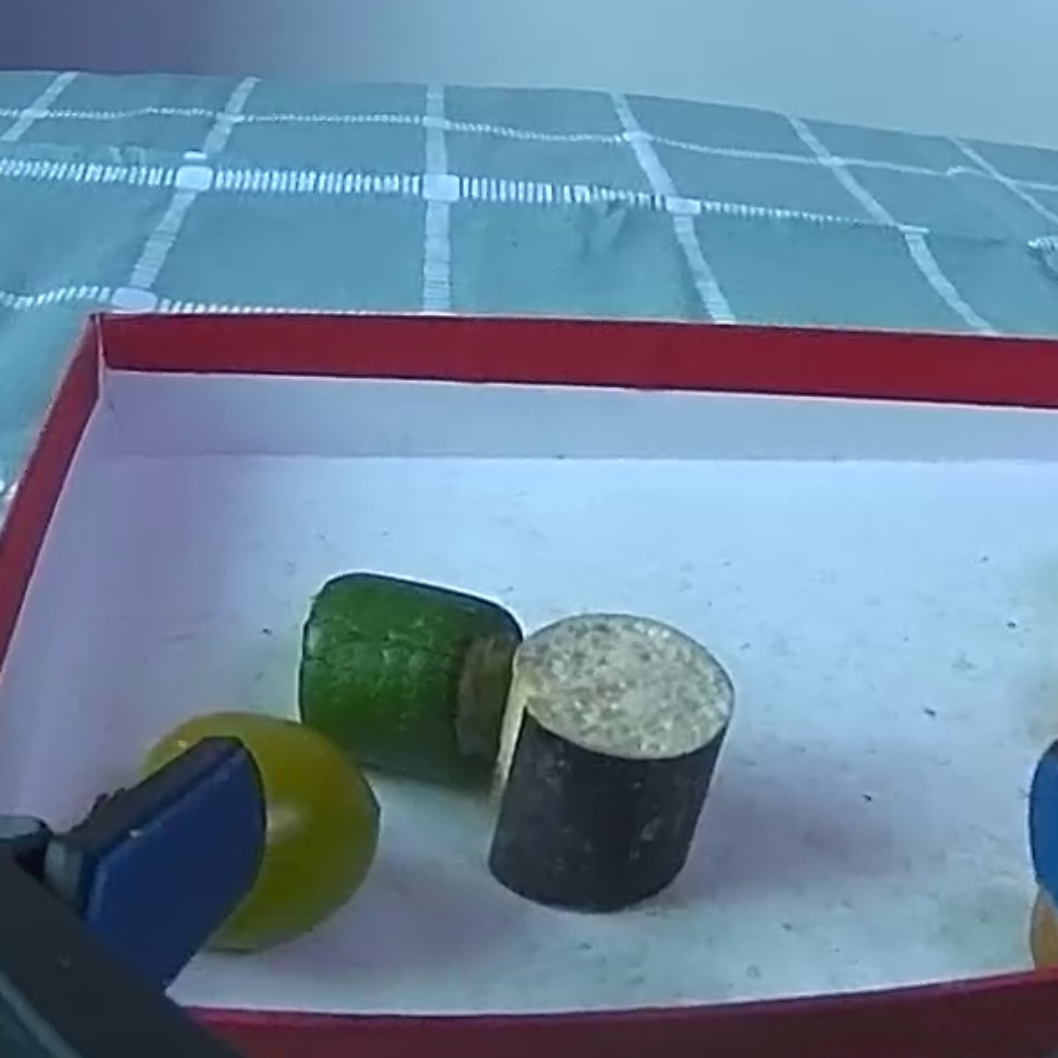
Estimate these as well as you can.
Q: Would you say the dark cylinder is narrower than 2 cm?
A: no
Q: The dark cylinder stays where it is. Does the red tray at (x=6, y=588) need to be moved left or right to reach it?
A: right
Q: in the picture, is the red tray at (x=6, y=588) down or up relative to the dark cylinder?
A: up
